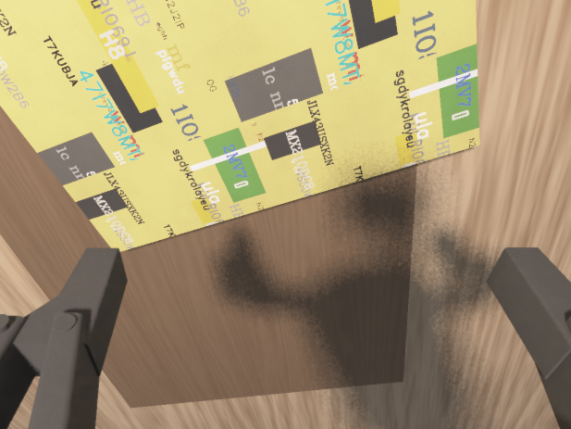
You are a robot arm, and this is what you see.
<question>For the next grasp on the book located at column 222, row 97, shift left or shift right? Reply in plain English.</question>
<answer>In this image, the book located at column 222, row 97 sits on the gripper's left.</answer>
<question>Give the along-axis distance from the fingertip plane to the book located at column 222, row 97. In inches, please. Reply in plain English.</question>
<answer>Ignoring sideways offset, the book located at column 222, row 97 is ahead of the fingertips along the tool axis by 4.7 inches.</answer>
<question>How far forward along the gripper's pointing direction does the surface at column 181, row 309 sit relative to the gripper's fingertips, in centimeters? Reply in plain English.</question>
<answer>The remaining forward travel before the fingers are even with the surface at column 181, row 309 is 13.3 centimeters.</answer>
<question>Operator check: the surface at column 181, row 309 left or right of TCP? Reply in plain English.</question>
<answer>To grasp the surface at column 181, row 309, the jaws have to slide left.</answer>
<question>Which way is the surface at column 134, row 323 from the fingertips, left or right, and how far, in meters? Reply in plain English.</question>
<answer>To be in line with the surface at column 134, row 323, the fingertips should slide 0.108 meters left.</answer>
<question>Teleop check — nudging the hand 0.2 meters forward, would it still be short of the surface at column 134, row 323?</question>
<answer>no</answer>
